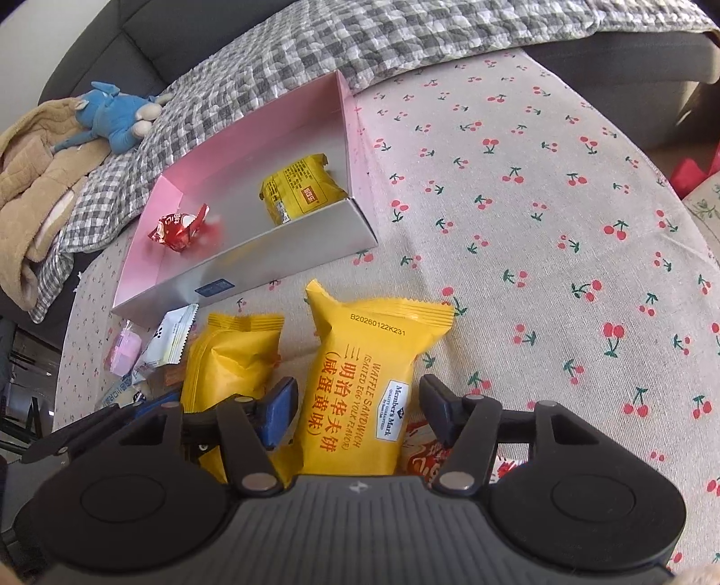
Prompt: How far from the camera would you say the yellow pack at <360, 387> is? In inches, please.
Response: The yellow pack at <360, 387> sits about 4.5 inches away.

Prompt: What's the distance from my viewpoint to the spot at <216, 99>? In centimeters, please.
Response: I'd say 34.5 centimeters.

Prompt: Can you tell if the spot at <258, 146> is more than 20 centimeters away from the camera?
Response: yes

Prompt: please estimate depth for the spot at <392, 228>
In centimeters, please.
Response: It's about 21.2 centimeters away.

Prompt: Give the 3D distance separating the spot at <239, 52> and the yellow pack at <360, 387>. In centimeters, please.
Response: Somewhere around 65.6 centimeters.

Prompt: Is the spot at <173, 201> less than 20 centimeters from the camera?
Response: no

